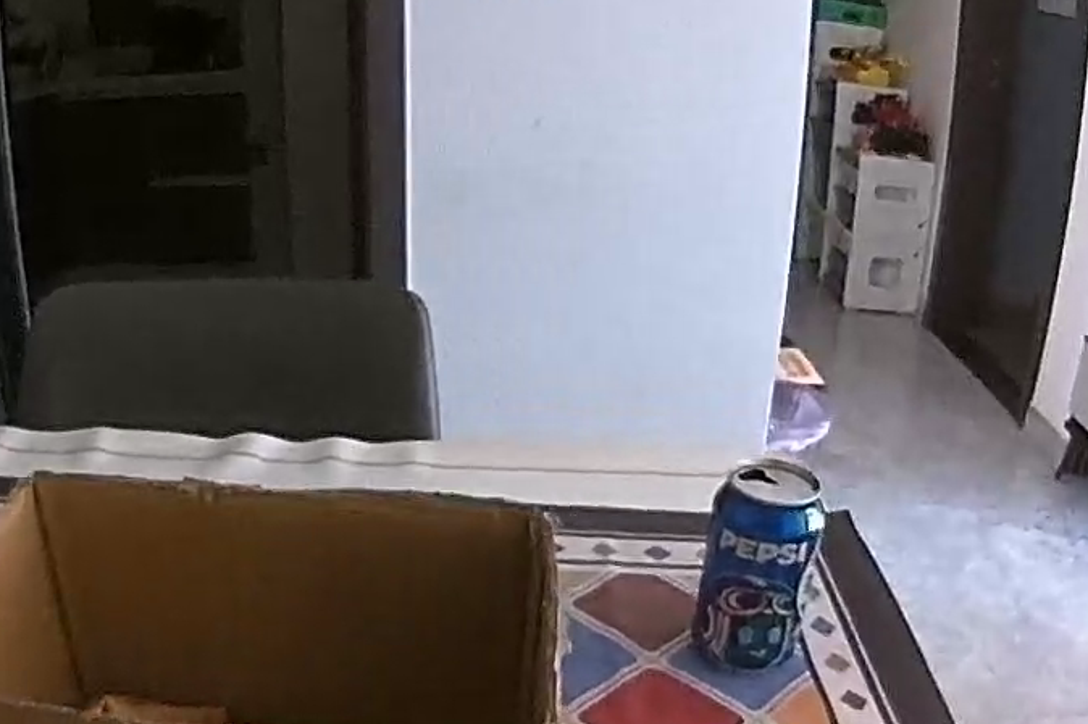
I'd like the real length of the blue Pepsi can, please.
About 12.1 cm.
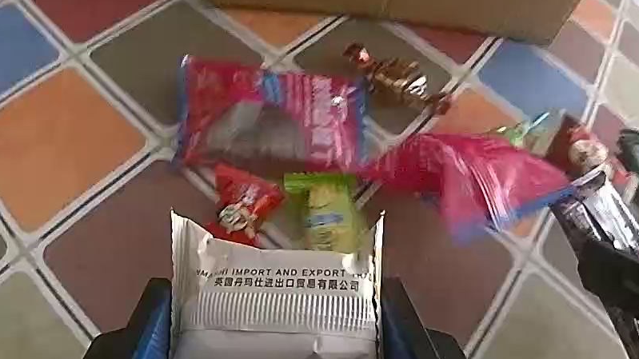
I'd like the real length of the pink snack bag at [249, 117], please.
About 7.8 cm.
